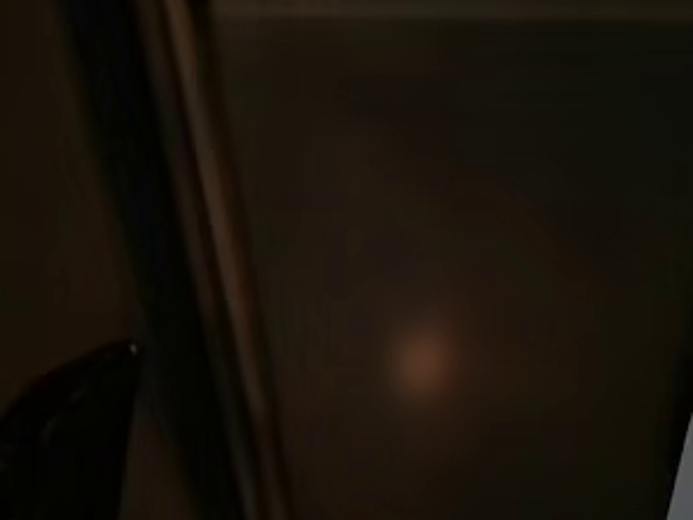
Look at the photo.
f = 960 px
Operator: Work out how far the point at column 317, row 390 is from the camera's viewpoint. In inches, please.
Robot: 4.2 in.
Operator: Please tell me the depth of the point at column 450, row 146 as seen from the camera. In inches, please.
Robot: 3.4 in.
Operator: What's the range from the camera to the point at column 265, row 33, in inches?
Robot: 3.2 in.
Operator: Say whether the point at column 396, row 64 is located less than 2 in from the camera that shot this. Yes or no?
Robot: No.
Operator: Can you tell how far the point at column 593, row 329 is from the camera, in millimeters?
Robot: 96 mm.
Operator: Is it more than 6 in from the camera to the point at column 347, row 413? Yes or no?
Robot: No.
